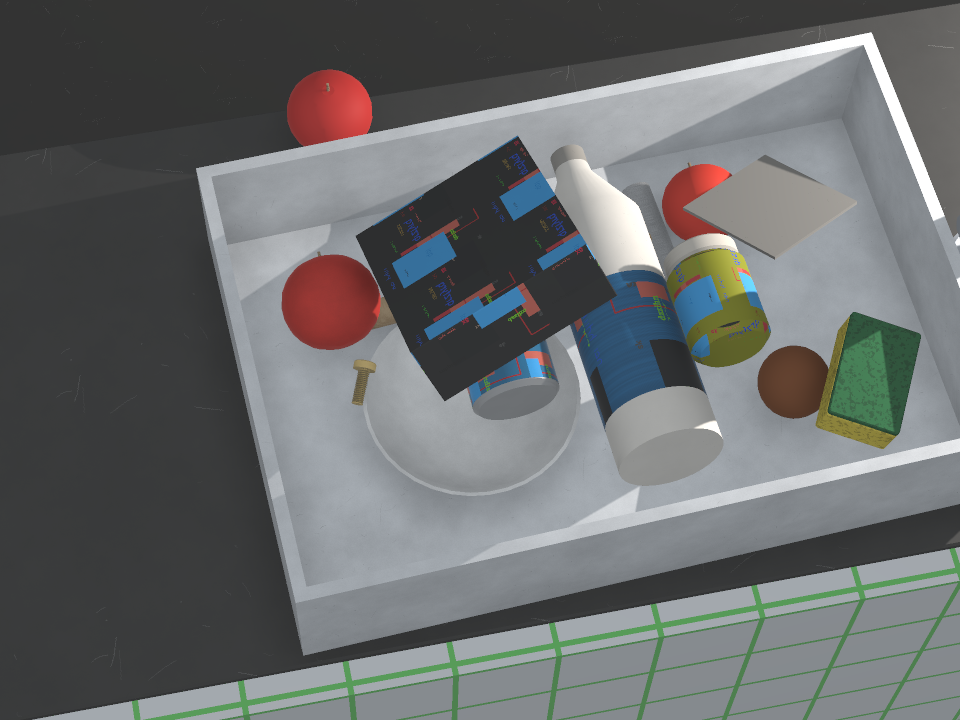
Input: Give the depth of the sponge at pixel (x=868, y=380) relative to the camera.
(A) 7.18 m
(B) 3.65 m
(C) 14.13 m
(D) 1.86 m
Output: D
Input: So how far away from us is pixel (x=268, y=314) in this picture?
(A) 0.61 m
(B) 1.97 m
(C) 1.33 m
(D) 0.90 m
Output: B
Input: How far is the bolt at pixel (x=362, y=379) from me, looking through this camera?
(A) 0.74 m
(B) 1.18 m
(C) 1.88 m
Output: C
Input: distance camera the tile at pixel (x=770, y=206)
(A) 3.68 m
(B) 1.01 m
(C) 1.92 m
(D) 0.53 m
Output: C
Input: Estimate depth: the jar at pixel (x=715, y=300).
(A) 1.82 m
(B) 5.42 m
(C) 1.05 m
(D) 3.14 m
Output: A
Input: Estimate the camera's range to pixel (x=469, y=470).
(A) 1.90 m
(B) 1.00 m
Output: A
